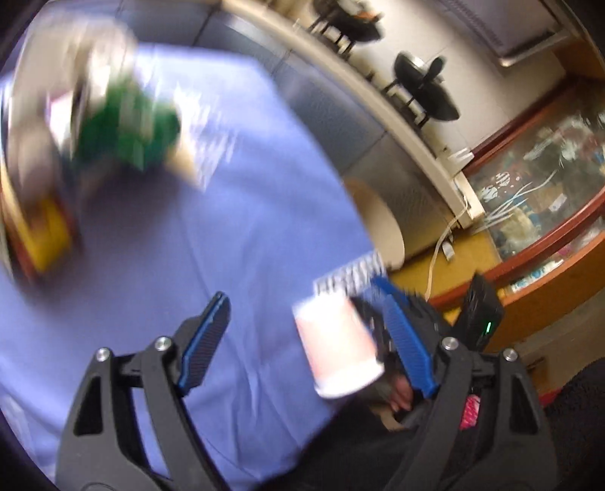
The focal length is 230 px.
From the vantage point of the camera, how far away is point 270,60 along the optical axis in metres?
0.560

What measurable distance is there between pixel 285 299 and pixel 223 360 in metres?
0.089

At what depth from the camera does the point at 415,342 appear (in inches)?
3.00

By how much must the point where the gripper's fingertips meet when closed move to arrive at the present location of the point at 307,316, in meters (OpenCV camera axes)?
(0.002, 0.034, 0.070)

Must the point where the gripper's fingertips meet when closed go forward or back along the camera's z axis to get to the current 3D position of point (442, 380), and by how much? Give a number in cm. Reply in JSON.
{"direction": "back", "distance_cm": 7.4}

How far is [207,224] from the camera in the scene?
206mm

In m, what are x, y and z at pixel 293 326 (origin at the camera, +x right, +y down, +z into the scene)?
(-0.011, 0.085, 0.219)

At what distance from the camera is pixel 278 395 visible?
175 mm

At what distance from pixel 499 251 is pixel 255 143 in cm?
66.5

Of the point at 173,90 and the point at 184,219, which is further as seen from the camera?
the point at 173,90

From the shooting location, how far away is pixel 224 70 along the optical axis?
33.2 cm

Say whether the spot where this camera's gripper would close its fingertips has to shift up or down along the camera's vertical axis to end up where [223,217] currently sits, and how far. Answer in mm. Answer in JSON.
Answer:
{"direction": "up", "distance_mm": 57}

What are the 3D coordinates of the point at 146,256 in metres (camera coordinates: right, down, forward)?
(-0.128, 0.014, 0.156)

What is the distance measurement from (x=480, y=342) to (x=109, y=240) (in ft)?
1.082

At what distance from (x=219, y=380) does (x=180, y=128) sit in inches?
8.60

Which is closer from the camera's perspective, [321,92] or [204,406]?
[204,406]

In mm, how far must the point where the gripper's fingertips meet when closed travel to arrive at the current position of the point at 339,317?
77

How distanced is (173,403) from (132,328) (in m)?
0.122

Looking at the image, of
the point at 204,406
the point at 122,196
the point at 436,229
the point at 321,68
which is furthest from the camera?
the point at 436,229

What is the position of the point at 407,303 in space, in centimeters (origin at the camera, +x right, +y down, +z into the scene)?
(12.9, 8.2, 26.9)

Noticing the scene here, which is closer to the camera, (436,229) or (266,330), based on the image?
(266,330)

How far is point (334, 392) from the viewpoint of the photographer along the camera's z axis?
0.525 feet

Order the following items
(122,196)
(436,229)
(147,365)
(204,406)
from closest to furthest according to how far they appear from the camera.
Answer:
(147,365)
(204,406)
(122,196)
(436,229)

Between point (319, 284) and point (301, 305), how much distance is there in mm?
39

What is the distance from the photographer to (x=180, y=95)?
23.8cm

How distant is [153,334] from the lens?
0.136 meters

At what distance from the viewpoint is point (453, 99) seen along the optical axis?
0.789 m
